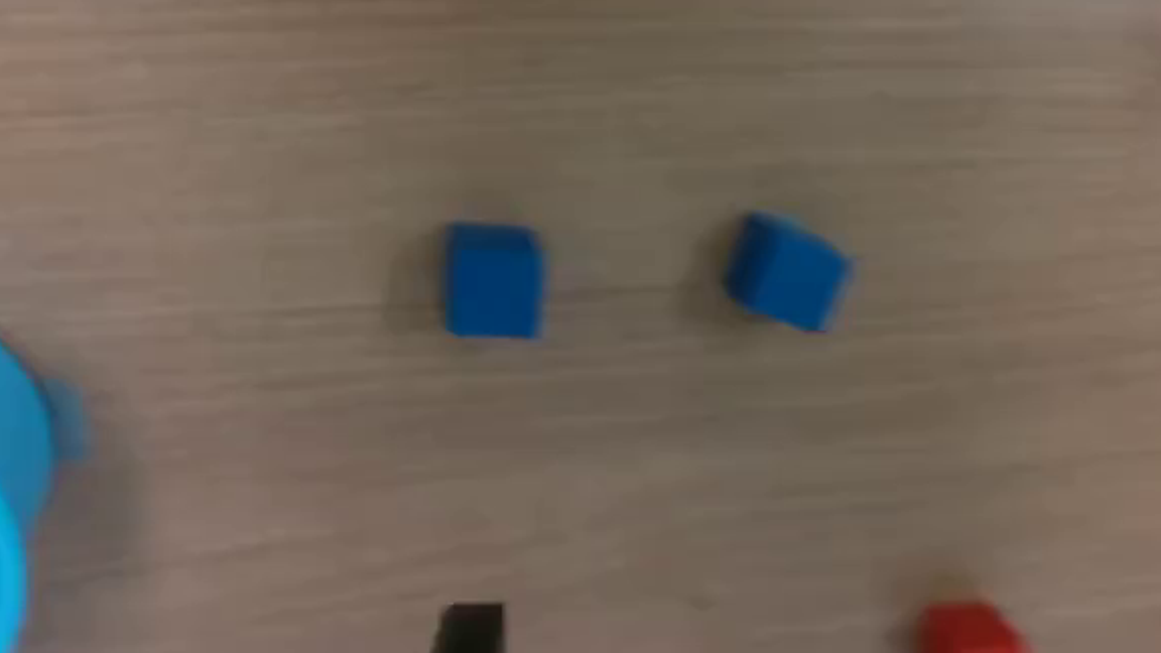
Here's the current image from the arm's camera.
1. I'm wondering whether the blue cube located at x=789, y=277 is less wide than 0.54 in. Yes or no?
no
2. In this picture, how far from the camera is the blue bin?
around 11.7 in
